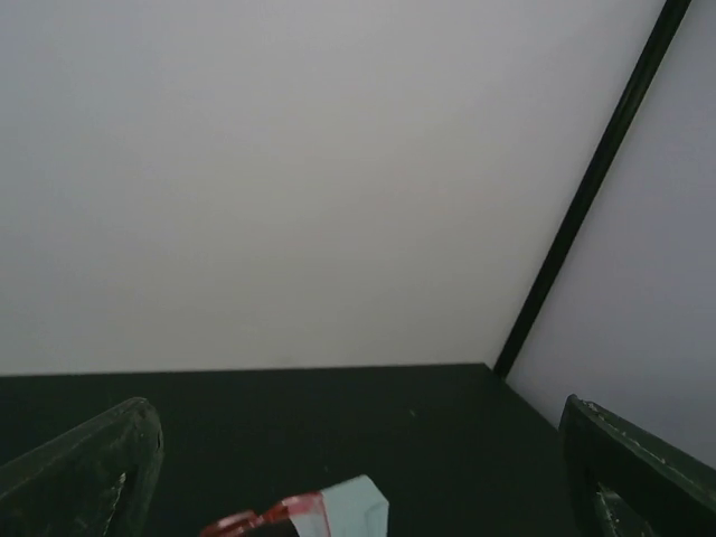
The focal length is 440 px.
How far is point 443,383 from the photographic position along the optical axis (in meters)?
0.910

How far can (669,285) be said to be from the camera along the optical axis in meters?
0.754

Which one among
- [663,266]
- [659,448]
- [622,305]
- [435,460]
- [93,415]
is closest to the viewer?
[659,448]

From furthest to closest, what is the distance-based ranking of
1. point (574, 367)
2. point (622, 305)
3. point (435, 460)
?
point (574, 367) → point (622, 305) → point (435, 460)

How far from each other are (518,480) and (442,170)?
0.522m

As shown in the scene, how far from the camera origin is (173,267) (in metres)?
0.620

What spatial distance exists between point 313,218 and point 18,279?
39.1 centimetres

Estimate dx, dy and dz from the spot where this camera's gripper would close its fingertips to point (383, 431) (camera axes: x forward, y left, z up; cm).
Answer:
(62.1, -3.8, -22.7)

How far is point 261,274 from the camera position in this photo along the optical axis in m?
0.685

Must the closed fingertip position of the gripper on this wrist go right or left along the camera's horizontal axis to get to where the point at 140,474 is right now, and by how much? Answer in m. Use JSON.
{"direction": "left", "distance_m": 0.044}

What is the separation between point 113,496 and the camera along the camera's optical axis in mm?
82

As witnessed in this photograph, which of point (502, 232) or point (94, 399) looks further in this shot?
point (502, 232)

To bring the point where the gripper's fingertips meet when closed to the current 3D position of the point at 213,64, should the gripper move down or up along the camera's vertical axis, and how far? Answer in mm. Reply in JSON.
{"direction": "up", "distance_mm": 284}

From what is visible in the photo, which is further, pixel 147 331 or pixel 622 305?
pixel 622 305

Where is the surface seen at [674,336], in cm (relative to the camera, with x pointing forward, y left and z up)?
(73.9, -53.5, -10.9)

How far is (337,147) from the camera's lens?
0.644m

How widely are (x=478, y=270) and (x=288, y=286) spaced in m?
0.397

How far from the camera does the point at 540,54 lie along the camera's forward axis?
0.722m

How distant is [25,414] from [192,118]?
0.426 meters

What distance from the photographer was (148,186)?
55.8 centimetres

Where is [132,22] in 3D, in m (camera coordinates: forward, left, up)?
(0.476, 0.249, 0.273)

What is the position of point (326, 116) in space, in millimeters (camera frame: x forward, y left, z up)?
(618, 47, 218)

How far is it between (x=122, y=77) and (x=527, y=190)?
0.696m

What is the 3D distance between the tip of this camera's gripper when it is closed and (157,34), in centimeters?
54.7

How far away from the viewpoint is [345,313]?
79.2 centimetres

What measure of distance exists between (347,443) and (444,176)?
1.518 feet

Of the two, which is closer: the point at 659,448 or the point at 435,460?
the point at 659,448
